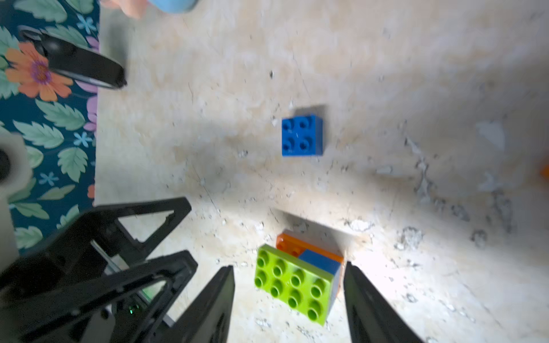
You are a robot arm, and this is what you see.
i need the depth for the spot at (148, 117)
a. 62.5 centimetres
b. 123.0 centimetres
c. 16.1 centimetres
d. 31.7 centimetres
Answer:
d
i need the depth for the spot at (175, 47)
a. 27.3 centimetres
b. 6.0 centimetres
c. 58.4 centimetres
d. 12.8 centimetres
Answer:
a
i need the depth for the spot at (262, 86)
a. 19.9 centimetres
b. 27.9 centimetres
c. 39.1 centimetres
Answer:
a
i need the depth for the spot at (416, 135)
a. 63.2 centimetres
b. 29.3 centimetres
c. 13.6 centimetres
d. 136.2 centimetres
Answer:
c
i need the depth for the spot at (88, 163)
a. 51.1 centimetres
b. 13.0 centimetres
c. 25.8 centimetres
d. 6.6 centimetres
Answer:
a
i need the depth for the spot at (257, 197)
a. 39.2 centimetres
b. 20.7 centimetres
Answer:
b
